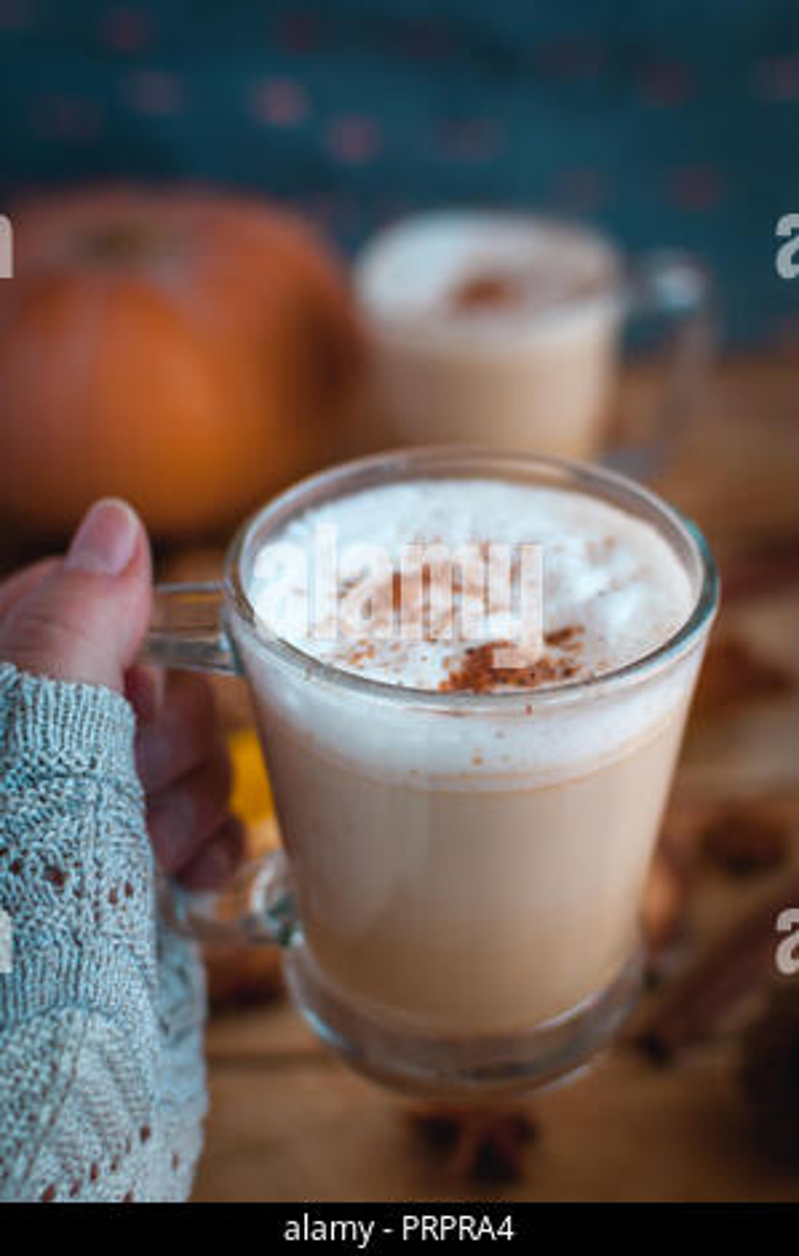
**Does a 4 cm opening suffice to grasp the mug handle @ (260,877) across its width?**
Yes.

